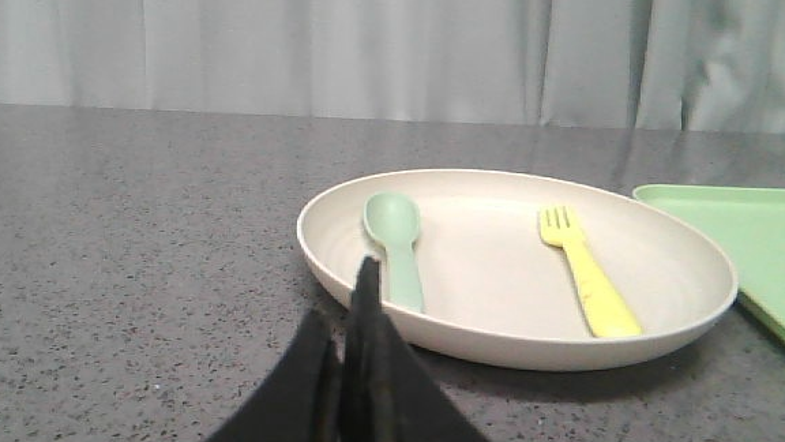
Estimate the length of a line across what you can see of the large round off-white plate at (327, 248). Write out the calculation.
Actual size: about 20.3 cm
Edges: (297, 237), (731, 304)
Apparent size = sqrt((731 - 297)^2 + (304 - 237)^2) = 439 px
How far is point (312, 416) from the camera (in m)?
0.08
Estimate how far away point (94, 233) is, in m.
0.41
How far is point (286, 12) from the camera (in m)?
0.71
